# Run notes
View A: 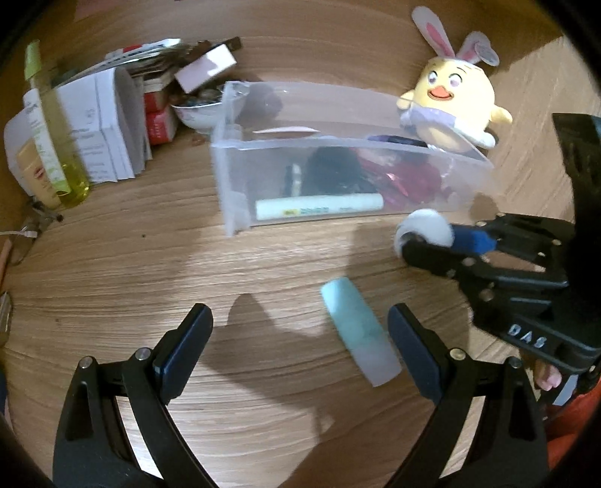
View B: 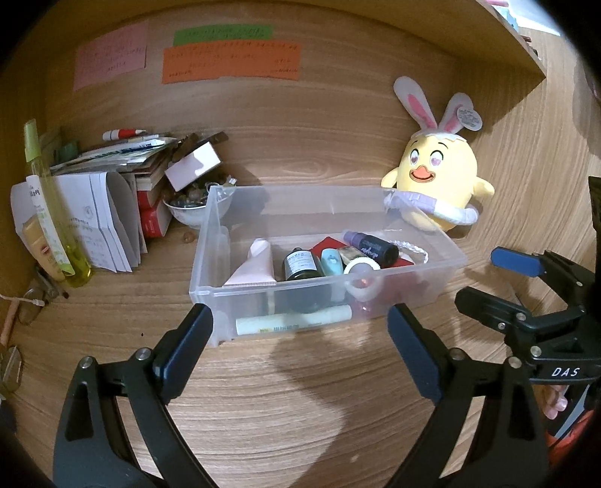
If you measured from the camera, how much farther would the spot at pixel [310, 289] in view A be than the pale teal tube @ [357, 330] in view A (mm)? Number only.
29
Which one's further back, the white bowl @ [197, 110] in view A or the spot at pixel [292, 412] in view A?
white bowl @ [197, 110] in view A
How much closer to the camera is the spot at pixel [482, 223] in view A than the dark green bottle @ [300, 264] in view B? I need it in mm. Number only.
78
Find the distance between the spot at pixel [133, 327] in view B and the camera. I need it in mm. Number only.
177
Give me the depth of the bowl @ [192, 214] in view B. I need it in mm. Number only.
270
